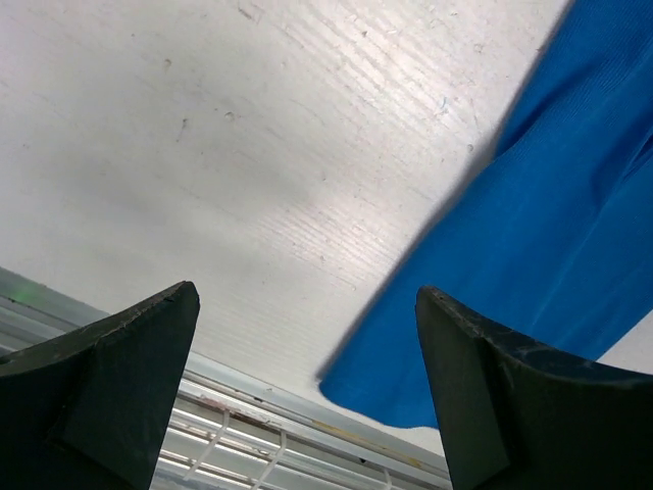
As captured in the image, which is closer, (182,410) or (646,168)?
(646,168)

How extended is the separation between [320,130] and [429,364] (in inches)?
4.82

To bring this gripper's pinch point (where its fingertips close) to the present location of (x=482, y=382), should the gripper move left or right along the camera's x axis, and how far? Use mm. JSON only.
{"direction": "right", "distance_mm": 41}

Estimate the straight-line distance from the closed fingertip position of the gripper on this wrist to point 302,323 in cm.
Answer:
10.0

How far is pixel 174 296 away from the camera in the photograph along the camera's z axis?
0.130 m

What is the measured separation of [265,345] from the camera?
250 mm

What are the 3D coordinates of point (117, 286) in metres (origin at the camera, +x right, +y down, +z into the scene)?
(-0.112, 0.021, 0.222)

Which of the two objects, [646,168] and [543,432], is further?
[646,168]

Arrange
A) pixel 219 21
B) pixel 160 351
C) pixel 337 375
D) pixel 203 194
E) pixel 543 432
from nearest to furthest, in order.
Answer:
pixel 543 432 → pixel 160 351 → pixel 219 21 → pixel 203 194 → pixel 337 375

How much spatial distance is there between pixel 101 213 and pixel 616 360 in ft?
1.163

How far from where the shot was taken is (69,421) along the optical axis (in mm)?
76

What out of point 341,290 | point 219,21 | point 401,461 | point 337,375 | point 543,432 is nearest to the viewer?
point 543,432

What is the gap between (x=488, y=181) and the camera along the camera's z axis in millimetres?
214

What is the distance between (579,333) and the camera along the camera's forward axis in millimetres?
270

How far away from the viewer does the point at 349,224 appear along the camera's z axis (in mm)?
221

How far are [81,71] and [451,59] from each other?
0.170 m

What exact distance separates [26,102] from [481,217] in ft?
0.763

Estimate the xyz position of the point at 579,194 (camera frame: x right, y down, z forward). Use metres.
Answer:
(0.146, -0.030, 0.222)

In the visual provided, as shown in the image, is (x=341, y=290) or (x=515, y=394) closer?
(x=515, y=394)

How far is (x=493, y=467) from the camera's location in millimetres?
83

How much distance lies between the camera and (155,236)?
21.2cm

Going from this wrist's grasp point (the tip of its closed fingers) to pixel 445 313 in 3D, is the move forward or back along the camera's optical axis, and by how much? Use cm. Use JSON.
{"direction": "back", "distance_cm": 3.6}

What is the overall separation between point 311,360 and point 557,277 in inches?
6.39

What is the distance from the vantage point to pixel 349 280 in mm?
236

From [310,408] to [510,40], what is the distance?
250mm

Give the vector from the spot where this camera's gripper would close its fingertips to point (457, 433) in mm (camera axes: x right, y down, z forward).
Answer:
(42, 31, -46)

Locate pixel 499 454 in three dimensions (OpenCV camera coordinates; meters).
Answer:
(0.036, 0.041, 0.079)
